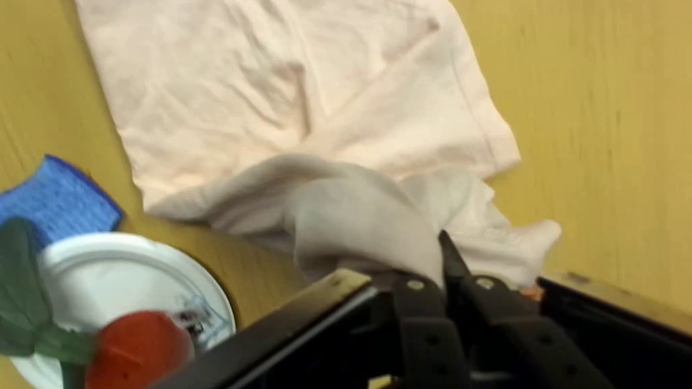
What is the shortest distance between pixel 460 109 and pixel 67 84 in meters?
0.275

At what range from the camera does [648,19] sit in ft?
1.207

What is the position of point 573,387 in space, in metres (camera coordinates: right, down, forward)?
(0.037, 0.032, 0.081)

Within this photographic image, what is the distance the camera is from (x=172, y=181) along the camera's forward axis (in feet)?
1.189

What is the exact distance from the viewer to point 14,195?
1.147ft

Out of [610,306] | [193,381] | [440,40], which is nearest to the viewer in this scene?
[193,381]

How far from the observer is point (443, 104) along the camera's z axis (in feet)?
1.175

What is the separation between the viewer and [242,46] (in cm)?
34.7

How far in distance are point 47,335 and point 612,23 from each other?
1.504 feet

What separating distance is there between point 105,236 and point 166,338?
0.087m

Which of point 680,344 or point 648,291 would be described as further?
point 648,291

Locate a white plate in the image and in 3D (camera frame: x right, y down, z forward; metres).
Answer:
(103, 275), at (-0.186, 0.063, 0.377)

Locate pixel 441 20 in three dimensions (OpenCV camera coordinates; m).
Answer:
(0.065, -0.118, 0.343)

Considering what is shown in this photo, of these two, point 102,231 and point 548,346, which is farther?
point 102,231

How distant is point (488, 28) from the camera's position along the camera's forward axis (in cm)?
35.8

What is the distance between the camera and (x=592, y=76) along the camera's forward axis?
377 millimetres

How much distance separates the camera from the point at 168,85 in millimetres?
350

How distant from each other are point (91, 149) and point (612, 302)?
1.152 feet
